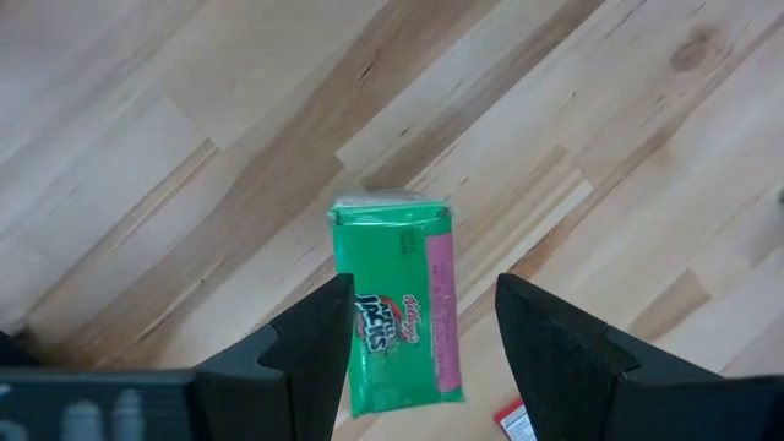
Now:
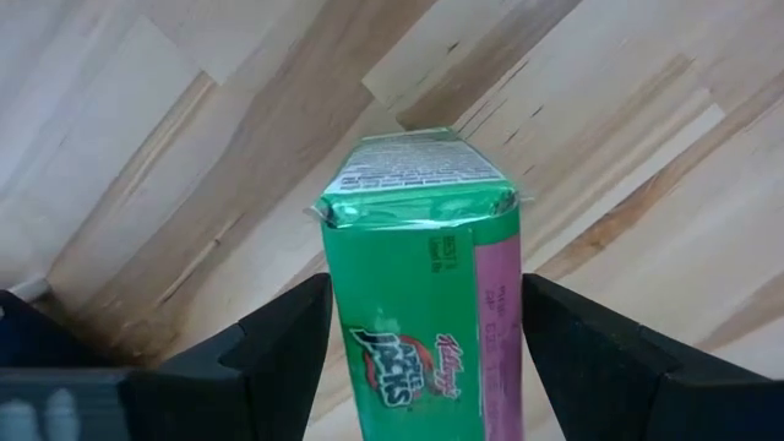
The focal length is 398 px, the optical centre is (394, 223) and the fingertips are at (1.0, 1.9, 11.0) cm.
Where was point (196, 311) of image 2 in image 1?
[173, 348]
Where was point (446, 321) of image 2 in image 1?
[409, 286]
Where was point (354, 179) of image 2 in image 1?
[350, 202]
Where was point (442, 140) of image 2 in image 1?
[398, 194]
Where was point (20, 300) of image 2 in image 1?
[4, 334]
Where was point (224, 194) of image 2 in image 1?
[214, 239]
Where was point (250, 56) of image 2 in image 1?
[249, 130]
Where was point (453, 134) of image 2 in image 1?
[406, 191]
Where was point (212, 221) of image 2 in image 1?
[200, 262]
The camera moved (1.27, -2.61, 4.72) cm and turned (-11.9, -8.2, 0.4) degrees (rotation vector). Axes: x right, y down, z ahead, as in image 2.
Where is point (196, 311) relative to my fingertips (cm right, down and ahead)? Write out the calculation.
Same point in image 1: (173, 348)
Lens distortion: small
With the camera's turn undone = (173, 348) rotated by (11.9, 8.2, -0.4) degrees = (250, 258)
Shift in x = 250 - 196 = 54 px
Pixels from centre = 250 - 394 = -144 px
Depth = (focal length * move right - pixels from centre * move ahead) / shift = (398 * 1.27 - (-144) * 4.72) / 54 = (505.46 - (-679.68)) / 54 = 1185.14 / 54 = 21.9 cm
Right of the camera = (x - centre x) * depth / focal length = (196 - 394) * 21.9 / 398 = -10.9 cm
Down from the camera = (y - centre y) * depth / focal length = (311 - 223) * 21.9 / 398 = 4.8 cm
From the fingertips = (right, down, depth) - fingertips = (-10.9, 4.8, 21.9) - (1.0, 1.9, 11.0) = (-11.9, 2.9, 10.9) cm
Between the fingers? no
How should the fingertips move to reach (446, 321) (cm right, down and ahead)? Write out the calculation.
Same point in image 1: (409, 286)
Lens distortion: small
With the camera's turn undone = (409, 286) rotated by (11.9, 8.2, -0.4) degrees = (467, 203)
Shift in y = 203 - 321 = -118 px
Pixels from centre = 203 - 223 = -20 px
Depth = (focal length * move down - pixels from centre * move ahead) / shift = (398 * (-2.61) - (-20) * 4.72) / (-118) = (-1038.78 - (-94.4)) / (-118) = -944.38 / (-118) = 8.0 cm
Right of the camera = (x - centre x) * depth / focal length = (446 - 394) * 8.0 / 398 = 1.0 cm
Down from the camera = (y - centre y) * depth / focal length = (321 - 223) * 8.0 / 398 = 2.0 cm
From the fingertips = (right, down, depth) - fingertips = (1.0, 2.0, 8.0) - (1.0, 1.9, 11.0) = (0.0, 0.1, -3.0) cm
Between the fingers? maybe
